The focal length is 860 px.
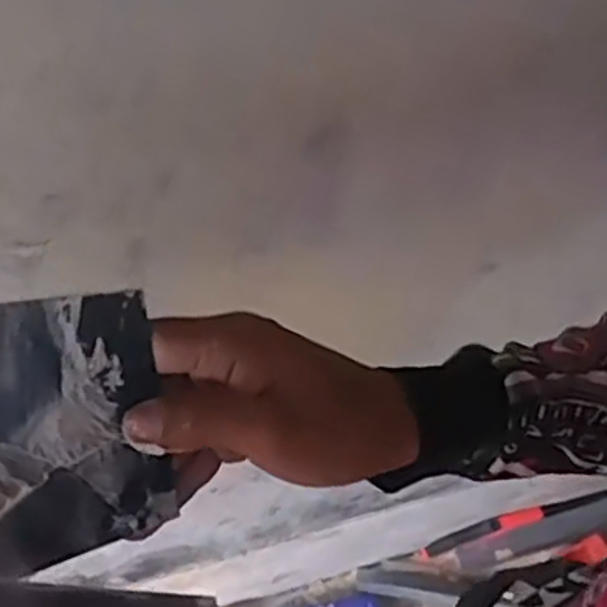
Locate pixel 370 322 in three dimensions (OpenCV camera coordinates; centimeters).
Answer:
(4.5, 1.4, 60.4)

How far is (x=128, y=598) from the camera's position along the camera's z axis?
399mm

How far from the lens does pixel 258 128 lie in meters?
0.39

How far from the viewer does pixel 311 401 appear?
1.116 feet

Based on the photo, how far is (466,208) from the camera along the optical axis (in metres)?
0.54

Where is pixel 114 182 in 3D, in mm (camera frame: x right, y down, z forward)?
(-85, -53, 381)

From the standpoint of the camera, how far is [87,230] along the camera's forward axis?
0.40 meters

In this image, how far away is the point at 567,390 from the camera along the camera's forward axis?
1.273 feet

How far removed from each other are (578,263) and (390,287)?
6.13 inches

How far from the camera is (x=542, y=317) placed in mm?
703

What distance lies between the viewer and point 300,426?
33.5cm

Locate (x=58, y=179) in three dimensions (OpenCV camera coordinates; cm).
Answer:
(-10.5, -5.3, 36.5)

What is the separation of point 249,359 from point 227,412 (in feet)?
0.07

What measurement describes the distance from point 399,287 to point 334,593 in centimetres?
90.0

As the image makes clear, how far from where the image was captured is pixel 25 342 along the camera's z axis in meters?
0.32
